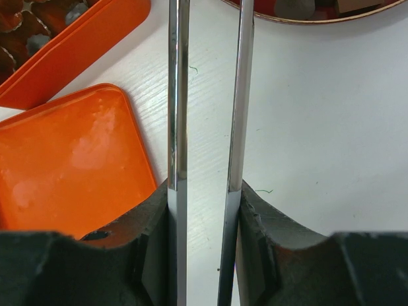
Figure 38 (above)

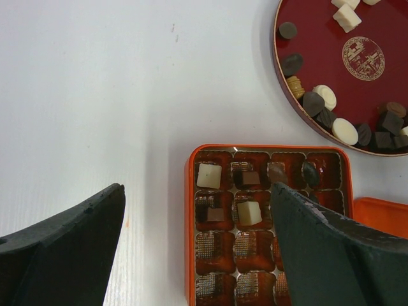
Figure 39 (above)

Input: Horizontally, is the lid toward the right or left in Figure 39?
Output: right
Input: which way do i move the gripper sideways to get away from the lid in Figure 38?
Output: right
